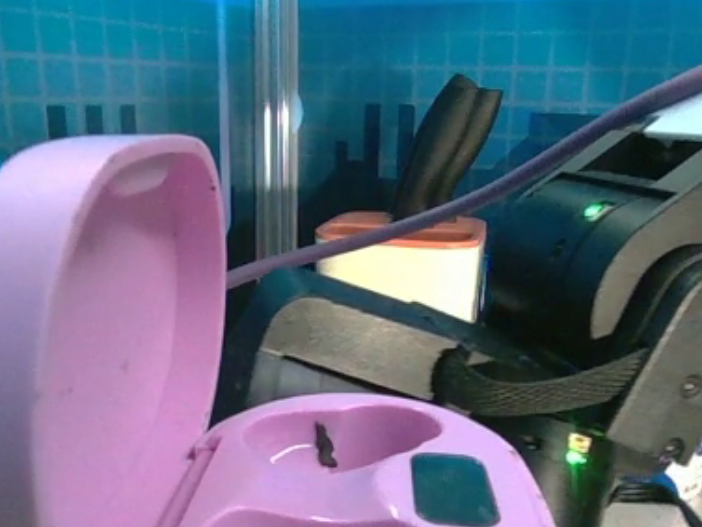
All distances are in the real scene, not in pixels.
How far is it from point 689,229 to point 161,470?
0.492 feet

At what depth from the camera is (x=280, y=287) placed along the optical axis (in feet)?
0.608

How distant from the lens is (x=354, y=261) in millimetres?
563

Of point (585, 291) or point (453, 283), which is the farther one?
point (453, 283)

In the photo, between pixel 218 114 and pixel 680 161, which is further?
pixel 218 114

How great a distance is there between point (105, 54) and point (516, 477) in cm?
69.3

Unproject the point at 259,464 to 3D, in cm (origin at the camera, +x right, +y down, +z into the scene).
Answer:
(-1.0, 2.1, 7.6)

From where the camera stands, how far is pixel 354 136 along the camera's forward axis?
0.879m

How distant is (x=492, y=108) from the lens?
1.964 ft

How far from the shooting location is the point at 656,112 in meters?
0.236

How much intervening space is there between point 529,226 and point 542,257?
0.015m

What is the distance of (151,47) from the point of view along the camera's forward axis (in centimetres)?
73.7

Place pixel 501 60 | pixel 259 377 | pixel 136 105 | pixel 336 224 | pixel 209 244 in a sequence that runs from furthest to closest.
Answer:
pixel 501 60, pixel 136 105, pixel 336 224, pixel 259 377, pixel 209 244

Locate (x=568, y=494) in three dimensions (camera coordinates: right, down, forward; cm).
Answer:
(5.9, 6.2, 19.2)

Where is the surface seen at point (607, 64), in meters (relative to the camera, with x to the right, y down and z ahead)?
(0.255, -0.197, 0.735)

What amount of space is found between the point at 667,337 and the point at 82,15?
62.5 cm

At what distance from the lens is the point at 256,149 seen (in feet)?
2.965

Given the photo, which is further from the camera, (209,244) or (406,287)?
(406,287)

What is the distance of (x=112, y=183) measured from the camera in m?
0.065

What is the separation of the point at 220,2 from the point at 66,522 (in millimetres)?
831

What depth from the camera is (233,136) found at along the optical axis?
865 mm

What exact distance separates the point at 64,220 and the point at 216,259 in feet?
0.141

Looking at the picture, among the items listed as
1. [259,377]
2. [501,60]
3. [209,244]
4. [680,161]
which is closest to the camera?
[209,244]
